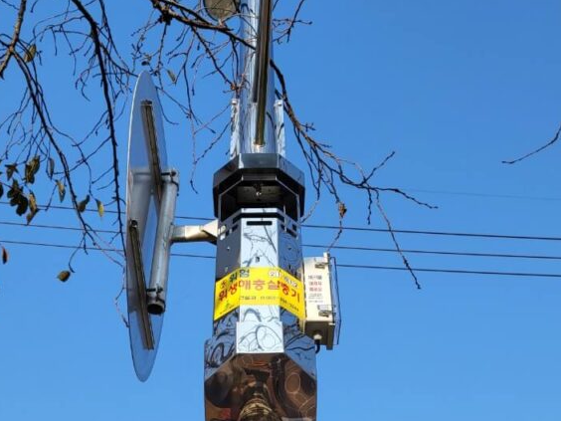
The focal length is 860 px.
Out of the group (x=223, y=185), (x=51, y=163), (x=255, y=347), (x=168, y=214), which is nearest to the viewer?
(x=255, y=347)

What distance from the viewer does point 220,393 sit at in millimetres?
1929

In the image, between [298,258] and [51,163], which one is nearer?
[298,258]

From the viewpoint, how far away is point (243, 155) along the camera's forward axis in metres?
2.35

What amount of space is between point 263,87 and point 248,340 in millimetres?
769

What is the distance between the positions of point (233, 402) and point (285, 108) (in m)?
2.42

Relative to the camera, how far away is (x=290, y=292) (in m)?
2.13

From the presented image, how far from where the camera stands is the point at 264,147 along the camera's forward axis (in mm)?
2485

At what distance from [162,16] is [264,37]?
158cm

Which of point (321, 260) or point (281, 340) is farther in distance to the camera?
point (321, 260)

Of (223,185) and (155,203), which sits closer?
(223,185)

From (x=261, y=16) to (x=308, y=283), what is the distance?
742 millimetres

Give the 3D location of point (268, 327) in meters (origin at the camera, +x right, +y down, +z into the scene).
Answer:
(-0.03, 0.27, 1.98)

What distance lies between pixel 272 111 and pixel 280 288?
2.51ft

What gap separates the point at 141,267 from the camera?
8.50 feet

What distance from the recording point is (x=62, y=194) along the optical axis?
13.7 ft

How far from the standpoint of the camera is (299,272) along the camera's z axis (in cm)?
225

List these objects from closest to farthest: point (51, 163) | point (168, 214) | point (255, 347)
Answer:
1. point (255, 347)
2. point (168, 214)
3. point (51, 163)

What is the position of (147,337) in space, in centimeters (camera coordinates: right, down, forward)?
(-43, 41, 277)

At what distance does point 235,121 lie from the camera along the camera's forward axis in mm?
2762

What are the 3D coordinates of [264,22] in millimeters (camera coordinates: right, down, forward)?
(-47, -511, 2375)

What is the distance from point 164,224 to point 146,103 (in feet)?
1.46

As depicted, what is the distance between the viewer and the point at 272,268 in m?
2.14
